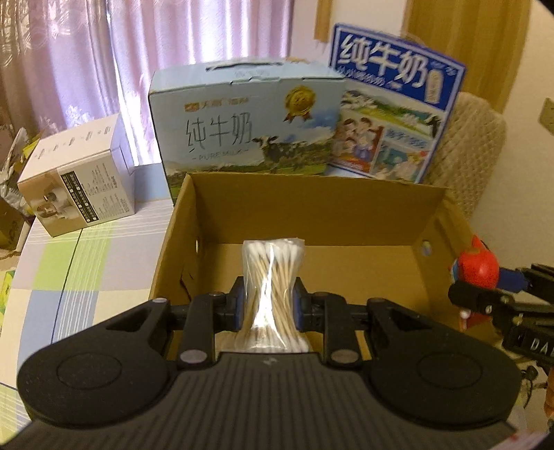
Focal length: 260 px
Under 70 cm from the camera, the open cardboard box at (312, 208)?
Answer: yes
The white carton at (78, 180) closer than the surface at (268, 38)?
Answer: yes
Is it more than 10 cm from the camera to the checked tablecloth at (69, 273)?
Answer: yes
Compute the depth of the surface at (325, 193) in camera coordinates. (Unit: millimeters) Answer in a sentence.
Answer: From the lens, the surface at (325, 193) is about 293 mm away.
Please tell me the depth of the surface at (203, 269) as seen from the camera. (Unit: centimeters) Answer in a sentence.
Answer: The surface at (203, 269) appears at a camera distance of 33.3 cm.
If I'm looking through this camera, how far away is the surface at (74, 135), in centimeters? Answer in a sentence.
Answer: The depth of the surface at (74, 135) is 32.1 cm.
